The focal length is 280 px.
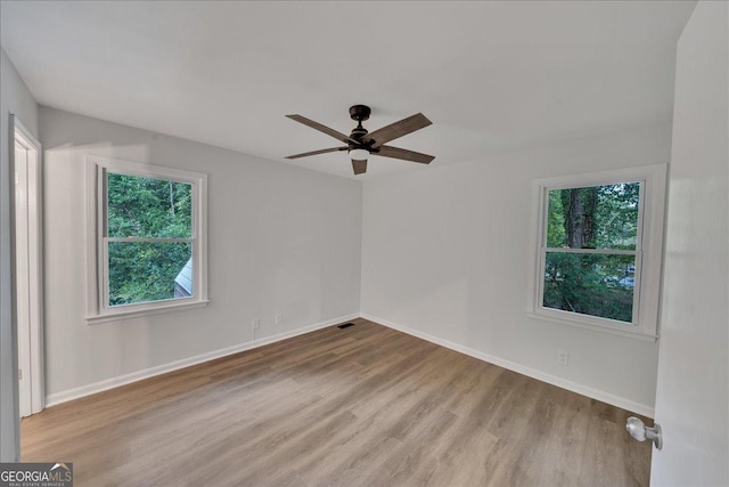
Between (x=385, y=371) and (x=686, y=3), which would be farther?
(x=385, y=371)

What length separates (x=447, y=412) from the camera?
229 cm

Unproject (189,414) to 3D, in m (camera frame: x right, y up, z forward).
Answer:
(-1.38, -1.34, 2.17)

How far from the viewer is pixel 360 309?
188 inches

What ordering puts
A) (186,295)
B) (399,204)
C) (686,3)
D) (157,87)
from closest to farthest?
(686,3)
(157,87)
(186,295)
(399,204)

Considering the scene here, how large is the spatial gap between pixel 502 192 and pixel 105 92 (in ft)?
11.8

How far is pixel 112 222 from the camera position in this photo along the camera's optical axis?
2.50 meters

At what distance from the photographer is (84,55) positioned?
154cm

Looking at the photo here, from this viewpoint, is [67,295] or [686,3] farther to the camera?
[67,295]

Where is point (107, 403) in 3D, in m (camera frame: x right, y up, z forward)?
(-2.12, -1.31, 2.28)

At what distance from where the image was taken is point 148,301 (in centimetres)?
270

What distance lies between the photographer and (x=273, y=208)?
3566mm

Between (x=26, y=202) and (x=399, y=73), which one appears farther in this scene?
(x=26, y=202)

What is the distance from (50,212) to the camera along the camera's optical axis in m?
2.19

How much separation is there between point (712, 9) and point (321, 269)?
3.93 metres

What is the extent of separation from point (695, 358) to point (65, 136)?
371cm

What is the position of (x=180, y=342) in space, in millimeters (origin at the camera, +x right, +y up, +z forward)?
(-1916, -1032, 2875)

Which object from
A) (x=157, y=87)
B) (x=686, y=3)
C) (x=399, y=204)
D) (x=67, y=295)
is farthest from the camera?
(x=399, y=204)

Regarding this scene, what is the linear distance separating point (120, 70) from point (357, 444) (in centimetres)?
284

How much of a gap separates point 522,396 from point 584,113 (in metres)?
2.43

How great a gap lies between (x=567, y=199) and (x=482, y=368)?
1.98 meters

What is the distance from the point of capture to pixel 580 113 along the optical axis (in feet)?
6.87

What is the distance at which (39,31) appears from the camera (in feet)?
4.45
